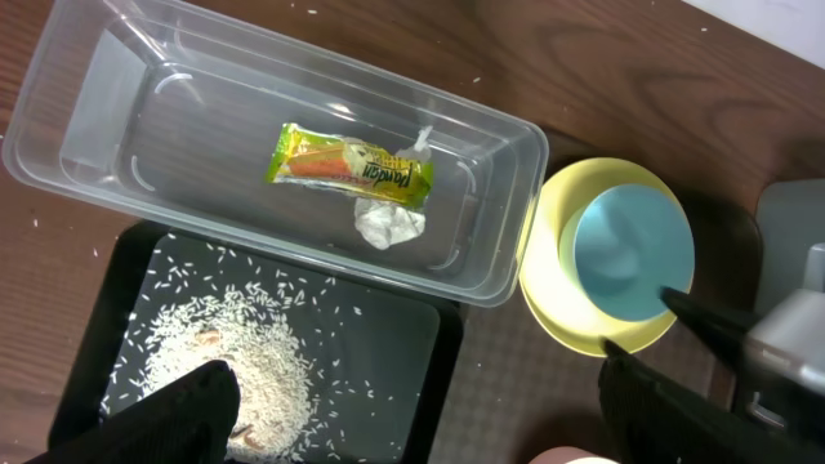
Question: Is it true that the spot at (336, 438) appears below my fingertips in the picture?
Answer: Yes.

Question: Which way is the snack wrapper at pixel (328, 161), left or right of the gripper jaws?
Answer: I'd say left.

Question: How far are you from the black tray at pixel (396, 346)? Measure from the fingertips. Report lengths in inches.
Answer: 11.3 inches away.

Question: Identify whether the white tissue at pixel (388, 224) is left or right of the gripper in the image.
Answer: I'd say left.

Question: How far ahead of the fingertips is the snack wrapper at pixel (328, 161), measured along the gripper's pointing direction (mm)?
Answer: The snack wrapper at pixel (328, 161): 259 millimetres.

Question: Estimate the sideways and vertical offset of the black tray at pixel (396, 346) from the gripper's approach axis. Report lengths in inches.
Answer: To line the gripper up with the black tray at pixel (396, 346) in its own frame, it should move 0.7 inches to the left and 7.2 inches down.

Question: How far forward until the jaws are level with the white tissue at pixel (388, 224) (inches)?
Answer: About 9.4 inches.

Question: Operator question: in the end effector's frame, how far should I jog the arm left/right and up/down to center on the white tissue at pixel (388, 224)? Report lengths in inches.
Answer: The gripper should go 0.8 inches to the left and 2.8 inches down.

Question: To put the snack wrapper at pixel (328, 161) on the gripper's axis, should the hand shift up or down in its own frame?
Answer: Shift down.

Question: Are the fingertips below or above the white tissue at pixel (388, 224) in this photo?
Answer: The fingertips appear below the white tissue at pixel (388, 224) in the photo.

